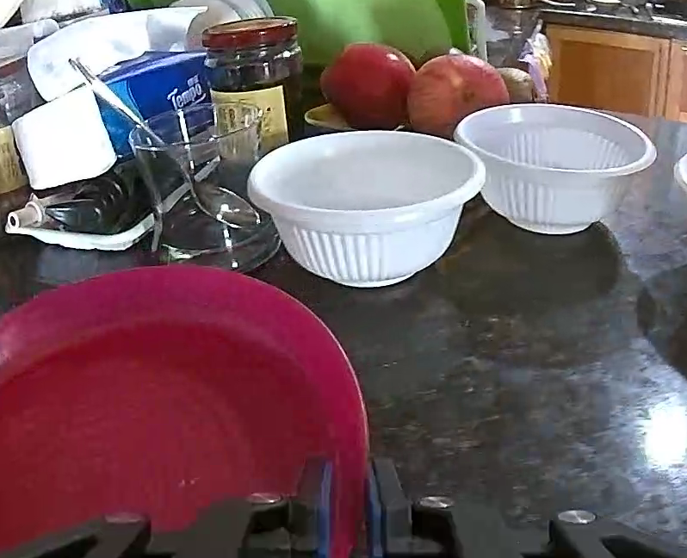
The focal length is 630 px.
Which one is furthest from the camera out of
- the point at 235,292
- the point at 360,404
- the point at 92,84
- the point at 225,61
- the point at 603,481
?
the point at 225,61

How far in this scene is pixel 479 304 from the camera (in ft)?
1.104

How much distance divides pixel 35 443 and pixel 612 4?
2.748 metres

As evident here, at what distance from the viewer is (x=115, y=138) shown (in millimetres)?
397

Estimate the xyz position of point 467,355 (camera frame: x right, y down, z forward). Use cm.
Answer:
(5.9, 3.6, 30.0)

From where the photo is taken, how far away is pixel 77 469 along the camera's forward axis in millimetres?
172

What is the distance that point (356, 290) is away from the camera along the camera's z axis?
35.6cm

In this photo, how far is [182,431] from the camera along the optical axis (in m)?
0.176

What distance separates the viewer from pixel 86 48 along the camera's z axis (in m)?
0.424

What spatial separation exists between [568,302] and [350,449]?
219 millimetres

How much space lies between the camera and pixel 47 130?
0.413m

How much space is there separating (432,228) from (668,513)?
0.180 meters

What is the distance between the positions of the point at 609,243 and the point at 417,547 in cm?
34.1

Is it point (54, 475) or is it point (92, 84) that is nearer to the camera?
point (54, 475)

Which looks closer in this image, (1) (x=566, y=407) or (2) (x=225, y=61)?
(1) (x=566, y=407)

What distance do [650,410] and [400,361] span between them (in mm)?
118

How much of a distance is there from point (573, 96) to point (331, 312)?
2344 mm

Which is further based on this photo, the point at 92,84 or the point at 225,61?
the point at 225,61

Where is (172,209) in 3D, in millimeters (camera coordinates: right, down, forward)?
(-103, -43, 380)

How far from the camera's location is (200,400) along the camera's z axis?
7.18 inches

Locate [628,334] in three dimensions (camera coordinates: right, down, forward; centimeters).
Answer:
(14.4, 2.7, 30.3)

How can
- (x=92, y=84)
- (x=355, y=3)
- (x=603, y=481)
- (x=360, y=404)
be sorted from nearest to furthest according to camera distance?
(x=360, y=404) < (x=603, y=481) < (x=92, y=84) < (x=355, y=3)

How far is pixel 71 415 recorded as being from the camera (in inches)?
7.36
